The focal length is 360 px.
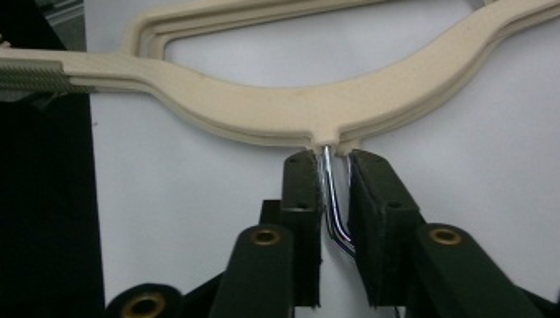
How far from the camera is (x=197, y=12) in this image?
0.514 ft

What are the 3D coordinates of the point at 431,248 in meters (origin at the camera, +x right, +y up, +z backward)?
(0.027, -0.016, -0.062)

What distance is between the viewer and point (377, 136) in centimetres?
12.4

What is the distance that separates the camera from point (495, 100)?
12.2 centimetres

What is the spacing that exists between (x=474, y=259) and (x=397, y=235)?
0.049ft

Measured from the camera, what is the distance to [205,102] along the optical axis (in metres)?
0.129

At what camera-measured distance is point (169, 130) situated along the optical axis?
143 millimetres

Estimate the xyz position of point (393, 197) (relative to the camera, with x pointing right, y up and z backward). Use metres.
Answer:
(0.024, -0.008, -0.073)

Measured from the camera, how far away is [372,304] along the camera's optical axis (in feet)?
0.256

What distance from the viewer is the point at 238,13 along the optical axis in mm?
157

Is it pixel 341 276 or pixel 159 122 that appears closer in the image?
pixel 341 276

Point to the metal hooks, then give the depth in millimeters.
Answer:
[333, 200], 95 millimeters

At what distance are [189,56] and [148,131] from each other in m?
0.039

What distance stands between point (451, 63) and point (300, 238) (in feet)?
0.300

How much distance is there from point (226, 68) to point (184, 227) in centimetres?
6.8

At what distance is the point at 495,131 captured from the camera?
117 mm

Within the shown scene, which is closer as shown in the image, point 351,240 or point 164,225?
point 351,240

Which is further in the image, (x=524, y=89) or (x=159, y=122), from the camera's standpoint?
(x=159, y=122)
